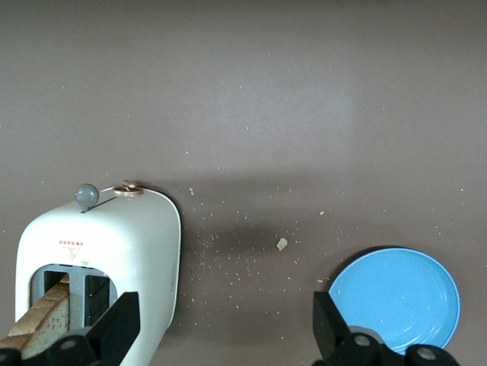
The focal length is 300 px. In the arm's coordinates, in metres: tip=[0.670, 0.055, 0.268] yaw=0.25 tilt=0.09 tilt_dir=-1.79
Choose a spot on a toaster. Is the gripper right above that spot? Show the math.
Toaster: at (114, 239)
Where the gripper would land: (246, 196)
Offset right in the picture ≈ -0.123 m
Offset up in the picture ≈ -0.008 m
Picture right, in the arm's axes = (cos(yaw), sin(yaw)) = (cos(0.25), sin(0.25)) = (0.969, 0.247)
Picture up, in the arm's axes = (-sin(yaw), cos(yaw)) = (-0.247, 0.969)
Move = offset right * picture right + offset up * picture up = -0.123 * (0.969, 0.247) + (-0.008) * (-0.247, 0.969) = (-0.117, -0.038) m
Target = tip + move = (0.670, 0.055) + (-0.117, -0.038) = (0.553, 0.017) m
Length of the move = sqrt((-0.117)^2 + (-0.038)^2) = 0.123 m
Lined up (within 0.02 m)? 0.123 >= 0.02, so no
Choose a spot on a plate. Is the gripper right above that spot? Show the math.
Plate: at (398, 293)
Where the gripper would land: (246, 196)
Offset right in the picture ≈ 0.228 m
Offset up in the picture ≈ -0.153 m
Picture right, in the arm's axes = (cos(yaw), sin(yaw)) = (cos(0.25), sin(0.25)) = (0.969, 0.247)
Picture up, in the arm's axes = (-sin(yaw), cos(yaw)) = (-0.247, 0.969)
Move = offset right * picture right + offset up * picture up = 0.228 * (0.969, 0.247) + (-0.153) * (-0.247, 0.969) = (0.259, -0.092) m
Target = tip + move = (0.670, 0.055) + (0.259, -0.092) = (0.929, -0.037) m
Length of the move = sqrt(0.259^2 + (-0.092)^2) = 0.275 m
Lined up (within 0.02 m)? 0.275 >= 0.02, so no
